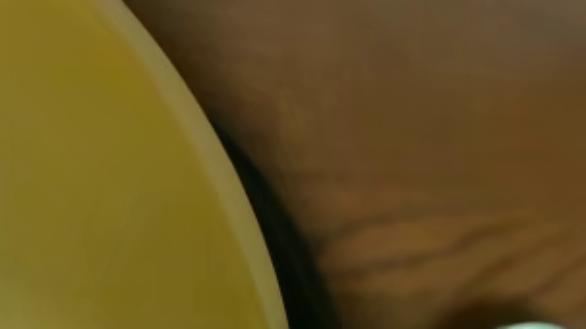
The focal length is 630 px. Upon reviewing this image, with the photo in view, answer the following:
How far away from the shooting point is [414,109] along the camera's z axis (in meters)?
0.374

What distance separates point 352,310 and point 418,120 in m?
0.123

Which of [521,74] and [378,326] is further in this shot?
[521,74]

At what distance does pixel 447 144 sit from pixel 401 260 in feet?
0.275

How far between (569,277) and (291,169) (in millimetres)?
220

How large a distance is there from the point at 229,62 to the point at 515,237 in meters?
0.214

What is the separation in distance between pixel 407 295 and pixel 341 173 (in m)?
0.074

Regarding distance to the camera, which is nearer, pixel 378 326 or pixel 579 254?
pixel 378 326

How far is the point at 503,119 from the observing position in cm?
41.8

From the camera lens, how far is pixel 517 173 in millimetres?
412

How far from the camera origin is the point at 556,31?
1.564 feet

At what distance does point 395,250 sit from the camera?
339 mm

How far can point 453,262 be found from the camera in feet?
1.185

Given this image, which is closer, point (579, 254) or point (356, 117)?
point (356, 117)

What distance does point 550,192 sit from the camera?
1.398 feet

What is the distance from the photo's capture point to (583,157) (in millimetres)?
457

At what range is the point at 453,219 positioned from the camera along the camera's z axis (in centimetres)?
37.0

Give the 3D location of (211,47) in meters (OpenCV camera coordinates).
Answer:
(-0.040, -0.057, 0.304)

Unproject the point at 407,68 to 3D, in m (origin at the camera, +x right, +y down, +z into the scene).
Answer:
(0.068, -0.057, 0.378)

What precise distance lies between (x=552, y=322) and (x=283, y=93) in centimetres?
22.7

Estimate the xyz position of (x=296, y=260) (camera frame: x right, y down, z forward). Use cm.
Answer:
(0.2, 4.3, 28.2)
